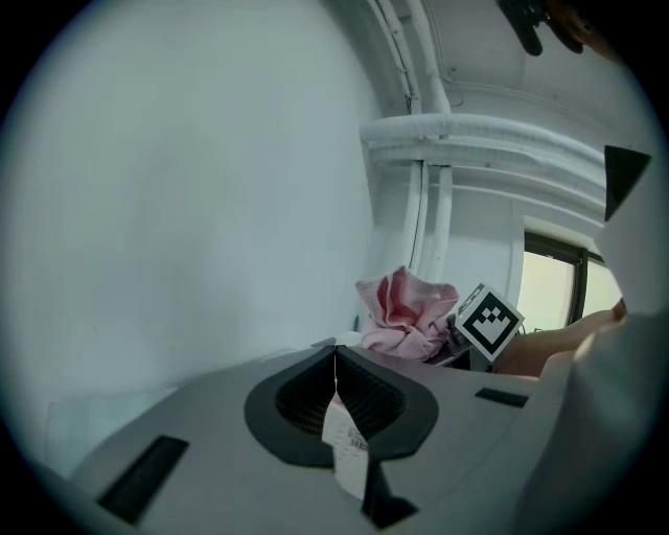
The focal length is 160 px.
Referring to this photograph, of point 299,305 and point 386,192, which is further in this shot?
point 386,192

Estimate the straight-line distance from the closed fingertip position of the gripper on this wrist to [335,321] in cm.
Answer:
89.5

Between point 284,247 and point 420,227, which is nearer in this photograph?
point 284,247

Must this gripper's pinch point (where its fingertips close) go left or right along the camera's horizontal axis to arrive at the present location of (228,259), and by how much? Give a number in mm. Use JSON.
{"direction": "left", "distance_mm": 295}

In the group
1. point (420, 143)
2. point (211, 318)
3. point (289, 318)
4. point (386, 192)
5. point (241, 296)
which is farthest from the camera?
point (386, 192)

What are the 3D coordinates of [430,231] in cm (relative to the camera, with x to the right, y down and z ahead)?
(58.5, -22.7, 86.7)

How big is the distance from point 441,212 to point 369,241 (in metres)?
0.54

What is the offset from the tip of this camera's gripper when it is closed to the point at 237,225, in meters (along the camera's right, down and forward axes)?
(-0.271, -0.172, 0.273)

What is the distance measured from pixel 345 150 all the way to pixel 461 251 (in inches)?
37.62

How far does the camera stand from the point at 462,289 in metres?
0.88

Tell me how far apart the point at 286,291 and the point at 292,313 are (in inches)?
4.49

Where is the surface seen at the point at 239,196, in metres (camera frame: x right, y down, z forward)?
(-0.255, -0.194, 0.368)

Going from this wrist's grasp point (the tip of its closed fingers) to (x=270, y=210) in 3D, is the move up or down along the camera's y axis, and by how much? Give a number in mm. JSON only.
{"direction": "up", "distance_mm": 235}

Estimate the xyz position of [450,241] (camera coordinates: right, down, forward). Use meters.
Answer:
(0.789, -0.182, 0.933)

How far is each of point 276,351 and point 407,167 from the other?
1.42 m

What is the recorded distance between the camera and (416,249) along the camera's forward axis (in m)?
0.86

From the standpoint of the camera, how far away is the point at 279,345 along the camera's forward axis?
60.2cm

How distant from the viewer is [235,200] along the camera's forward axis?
1.184 feet

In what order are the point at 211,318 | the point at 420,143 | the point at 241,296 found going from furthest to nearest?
the point at 420,143 → the point at 241,296 → the point at 211,318

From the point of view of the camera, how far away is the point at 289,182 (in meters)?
0.49

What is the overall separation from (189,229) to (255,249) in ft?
0.63

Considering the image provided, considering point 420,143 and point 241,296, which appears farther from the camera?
point 420,143

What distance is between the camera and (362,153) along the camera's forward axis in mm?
839

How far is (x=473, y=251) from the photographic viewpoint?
2.806 feet

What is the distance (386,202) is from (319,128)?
2.641 feet

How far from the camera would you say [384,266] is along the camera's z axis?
116.3 cm

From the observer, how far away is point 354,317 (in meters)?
1.23
